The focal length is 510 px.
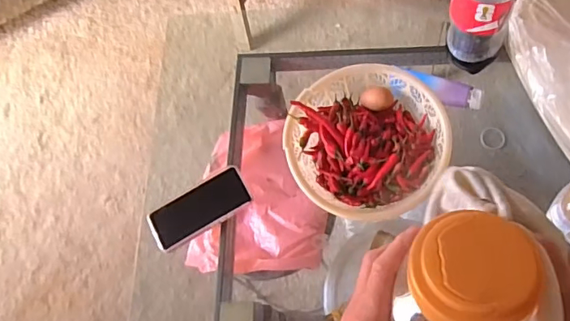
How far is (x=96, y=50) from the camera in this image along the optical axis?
1793mm

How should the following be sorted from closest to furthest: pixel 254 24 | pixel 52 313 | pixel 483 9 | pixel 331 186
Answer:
pixel 483 9
pixel 331 186
pixel 52 313
pixel 254 24

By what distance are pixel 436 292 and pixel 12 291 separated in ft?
4.83

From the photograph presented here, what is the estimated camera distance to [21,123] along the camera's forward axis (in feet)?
5.67

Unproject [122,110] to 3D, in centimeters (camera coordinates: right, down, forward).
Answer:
(-48.8, -16.0, 168.7)

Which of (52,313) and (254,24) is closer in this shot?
(52,313)

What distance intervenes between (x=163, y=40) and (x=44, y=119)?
435 millimetres

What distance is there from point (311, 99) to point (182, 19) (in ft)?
3.49

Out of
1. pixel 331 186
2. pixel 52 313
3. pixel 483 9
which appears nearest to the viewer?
pixel 483 9

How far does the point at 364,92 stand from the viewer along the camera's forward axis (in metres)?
0.85

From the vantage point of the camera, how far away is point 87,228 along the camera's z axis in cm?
156.3

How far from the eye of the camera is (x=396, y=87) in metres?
0.84

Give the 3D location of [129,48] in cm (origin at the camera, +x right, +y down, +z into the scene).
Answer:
(-49.6, -37.5, 177.3)

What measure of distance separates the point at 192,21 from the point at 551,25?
125.4 cm

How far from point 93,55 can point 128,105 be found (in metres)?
0.24

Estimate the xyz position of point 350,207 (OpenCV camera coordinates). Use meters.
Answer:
(0.110, 0.075, 0.808)

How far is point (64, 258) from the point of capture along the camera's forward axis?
1.54m

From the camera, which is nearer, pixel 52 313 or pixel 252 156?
pixel 252 156

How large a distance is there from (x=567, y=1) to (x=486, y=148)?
73.1 centimetres

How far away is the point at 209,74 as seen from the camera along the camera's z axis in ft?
5.49

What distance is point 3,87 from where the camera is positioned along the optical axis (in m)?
1.78

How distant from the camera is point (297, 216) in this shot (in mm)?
1017
